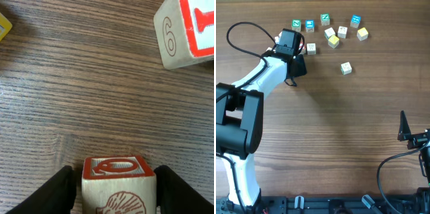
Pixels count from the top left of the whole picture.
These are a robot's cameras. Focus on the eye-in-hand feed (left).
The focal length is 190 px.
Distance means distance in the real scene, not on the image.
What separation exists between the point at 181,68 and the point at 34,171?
97 mm

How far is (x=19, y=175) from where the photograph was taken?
0.102 m

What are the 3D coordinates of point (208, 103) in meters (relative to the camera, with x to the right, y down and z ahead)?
(0.058, -0.002, 0.106)

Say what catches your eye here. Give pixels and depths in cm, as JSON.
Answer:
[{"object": "pale wooden cube", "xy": [118, 189], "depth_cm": 7.5}]

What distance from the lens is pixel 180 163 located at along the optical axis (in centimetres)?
10.7

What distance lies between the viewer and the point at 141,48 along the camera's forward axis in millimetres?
103

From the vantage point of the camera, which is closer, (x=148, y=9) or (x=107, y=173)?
(x=107, y=173)

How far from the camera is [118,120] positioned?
0.341 ft

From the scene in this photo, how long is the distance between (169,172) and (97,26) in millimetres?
80

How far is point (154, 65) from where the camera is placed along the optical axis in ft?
0.341

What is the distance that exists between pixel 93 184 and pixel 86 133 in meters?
0.033

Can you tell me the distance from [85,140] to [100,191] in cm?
3.4

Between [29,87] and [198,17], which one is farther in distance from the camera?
[29,87]

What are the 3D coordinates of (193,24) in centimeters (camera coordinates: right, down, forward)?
(3.4, -3.3, 7.3)

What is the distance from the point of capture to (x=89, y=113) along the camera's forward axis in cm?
10.3

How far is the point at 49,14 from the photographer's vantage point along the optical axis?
0.100 meters

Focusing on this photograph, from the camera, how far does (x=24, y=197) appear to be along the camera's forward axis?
0.103m
